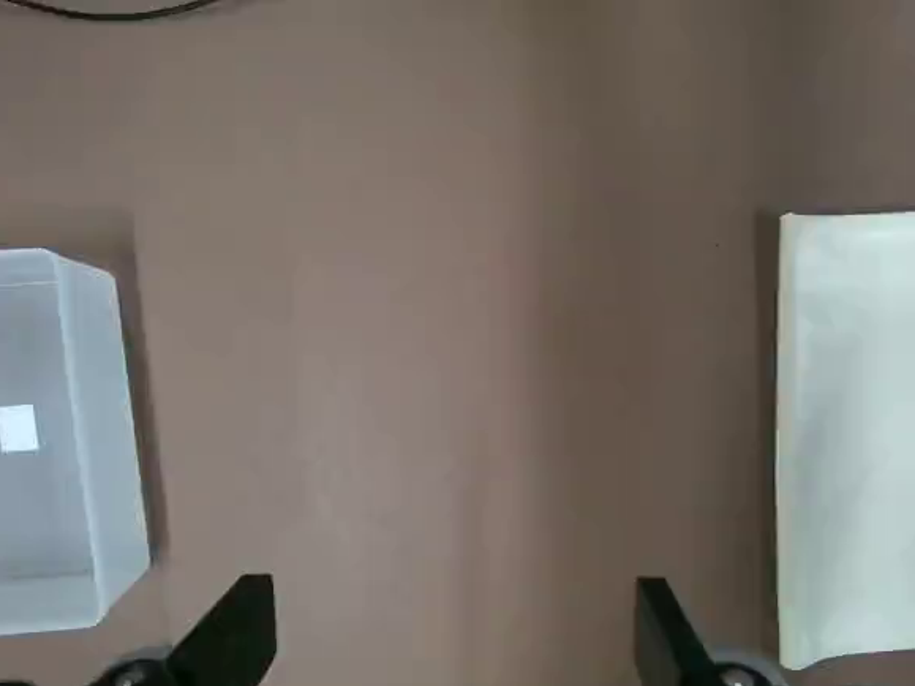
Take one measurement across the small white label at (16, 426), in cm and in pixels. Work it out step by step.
Physical size ≈ 4.4 cm
Edges: (13, 406), (20, 450)
Apparent size = √((20 − 13)² + (450 − 406)²) = 45 px
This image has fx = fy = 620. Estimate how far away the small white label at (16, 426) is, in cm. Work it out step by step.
Distance = focal length × physical size ÷ apparent size = 620 × 4.4 ÷ 45 = 60.6 cm
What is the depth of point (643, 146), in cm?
61.1
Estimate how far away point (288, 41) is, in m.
0.587
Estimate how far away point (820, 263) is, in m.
0.621
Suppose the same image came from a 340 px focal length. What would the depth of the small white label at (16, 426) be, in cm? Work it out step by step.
Distance = focal length × physical size ÷ apparent size = 340 × 4.4 ÷ 45 = 33.2 cm
